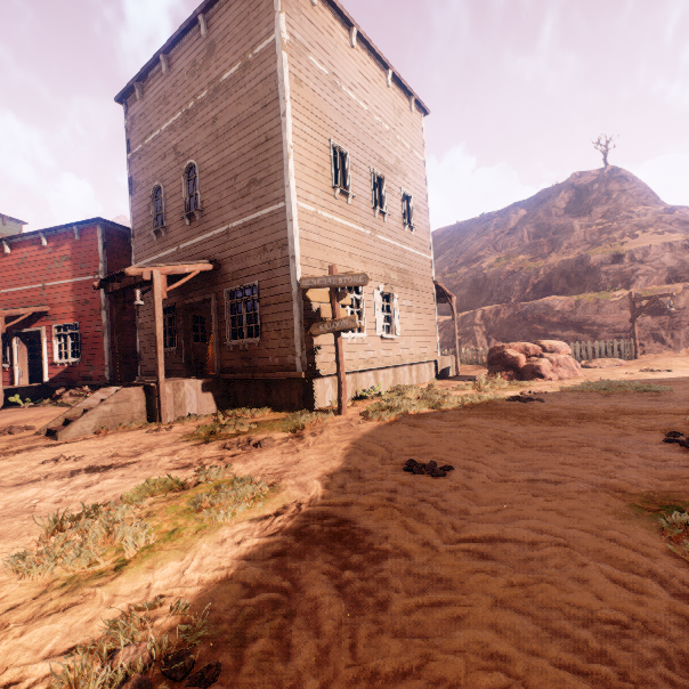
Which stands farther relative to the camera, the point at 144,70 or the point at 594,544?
the point at 144,70

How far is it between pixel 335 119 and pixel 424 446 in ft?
30.4

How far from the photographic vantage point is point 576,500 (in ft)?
10.8

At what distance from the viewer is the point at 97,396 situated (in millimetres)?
9167

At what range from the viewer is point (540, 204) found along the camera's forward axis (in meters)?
45.8

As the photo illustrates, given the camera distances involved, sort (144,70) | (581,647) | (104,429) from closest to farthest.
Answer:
(581,647) → (104,429) → (144,70)

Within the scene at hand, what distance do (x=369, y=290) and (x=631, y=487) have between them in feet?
27.4

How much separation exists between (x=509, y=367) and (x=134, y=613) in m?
12.7

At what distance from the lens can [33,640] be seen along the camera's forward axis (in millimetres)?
2036

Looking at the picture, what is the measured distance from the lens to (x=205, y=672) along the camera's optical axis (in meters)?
1.71

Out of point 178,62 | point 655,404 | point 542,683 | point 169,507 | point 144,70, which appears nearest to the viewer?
point 542,683

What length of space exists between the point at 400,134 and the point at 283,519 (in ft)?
45.7

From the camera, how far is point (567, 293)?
80.7ft

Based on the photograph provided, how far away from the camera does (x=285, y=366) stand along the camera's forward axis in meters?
8.80

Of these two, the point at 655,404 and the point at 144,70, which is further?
the point at 144,70

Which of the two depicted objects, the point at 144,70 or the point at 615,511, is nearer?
the point at 615,511

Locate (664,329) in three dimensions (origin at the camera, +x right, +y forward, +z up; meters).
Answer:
(15.65, 17.55, 0.74)

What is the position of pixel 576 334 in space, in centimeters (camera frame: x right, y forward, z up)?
(1254, 1947, 51)

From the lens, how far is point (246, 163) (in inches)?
374

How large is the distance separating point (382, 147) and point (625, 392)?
10.1 meters

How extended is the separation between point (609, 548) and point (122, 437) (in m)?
8.01

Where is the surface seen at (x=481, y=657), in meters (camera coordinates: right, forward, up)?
(0.66, 1.72, -1.50)

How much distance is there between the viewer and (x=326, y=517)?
3323 millimetres
